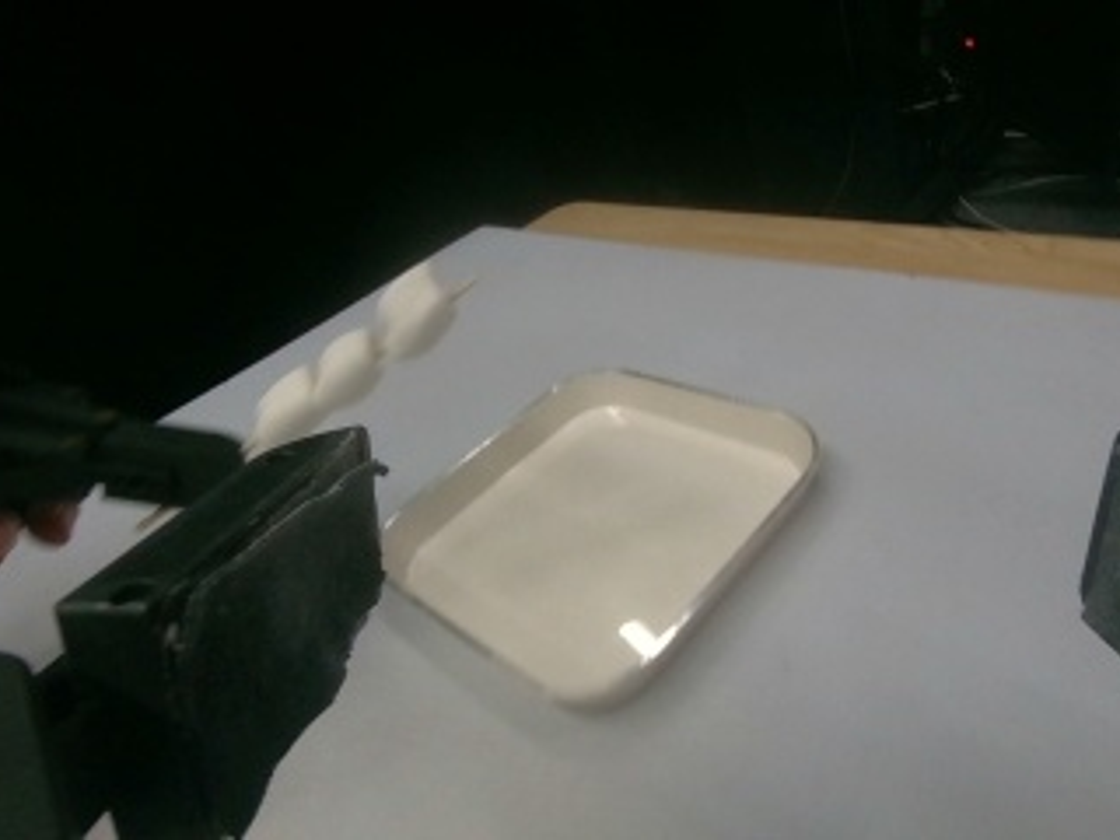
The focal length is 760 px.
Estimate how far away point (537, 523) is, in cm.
32.9
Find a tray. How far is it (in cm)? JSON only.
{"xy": [575, 544], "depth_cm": 31.3}
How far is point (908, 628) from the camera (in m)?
0.244
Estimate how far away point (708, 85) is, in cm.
151.7
